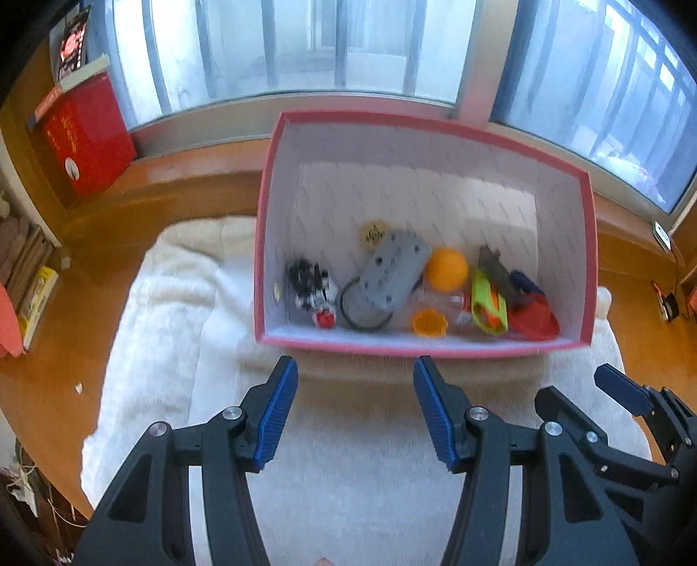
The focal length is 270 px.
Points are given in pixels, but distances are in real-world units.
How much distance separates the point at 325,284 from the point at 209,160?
0.22m

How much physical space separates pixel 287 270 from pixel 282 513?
21.3cm

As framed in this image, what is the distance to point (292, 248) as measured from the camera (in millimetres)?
244

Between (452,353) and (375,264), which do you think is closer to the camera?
(452,353)

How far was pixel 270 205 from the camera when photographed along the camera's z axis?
17.3 cm

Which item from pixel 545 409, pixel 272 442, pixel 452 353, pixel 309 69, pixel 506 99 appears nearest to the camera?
pixel 272 442

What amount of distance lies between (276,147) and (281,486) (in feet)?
0.84

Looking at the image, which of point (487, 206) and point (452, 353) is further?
point (487, 206)

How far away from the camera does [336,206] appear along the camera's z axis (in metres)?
0.24

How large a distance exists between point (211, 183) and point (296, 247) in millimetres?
132

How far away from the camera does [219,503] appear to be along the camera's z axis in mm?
40

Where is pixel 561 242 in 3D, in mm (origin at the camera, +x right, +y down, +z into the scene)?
(213, -50, 210)

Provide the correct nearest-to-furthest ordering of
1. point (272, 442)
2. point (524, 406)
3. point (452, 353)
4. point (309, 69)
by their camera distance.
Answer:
point (272, 442), point (452, 353), point (524, 406), point (309, 69)

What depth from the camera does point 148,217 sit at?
0.879ft

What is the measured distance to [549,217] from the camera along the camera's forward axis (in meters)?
0.23

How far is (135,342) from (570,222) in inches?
18.86

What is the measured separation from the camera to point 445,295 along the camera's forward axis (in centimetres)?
22.9

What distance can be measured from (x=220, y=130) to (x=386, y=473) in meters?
0.46

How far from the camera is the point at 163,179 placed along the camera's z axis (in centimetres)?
25.1

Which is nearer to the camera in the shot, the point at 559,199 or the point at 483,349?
the point at 483,349

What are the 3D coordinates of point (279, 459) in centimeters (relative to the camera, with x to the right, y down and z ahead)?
(-6.0, 13.6, 18.1)

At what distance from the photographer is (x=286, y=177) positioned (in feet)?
0.66

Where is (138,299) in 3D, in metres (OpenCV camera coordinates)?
(-0.265, 0.009, 0.251)
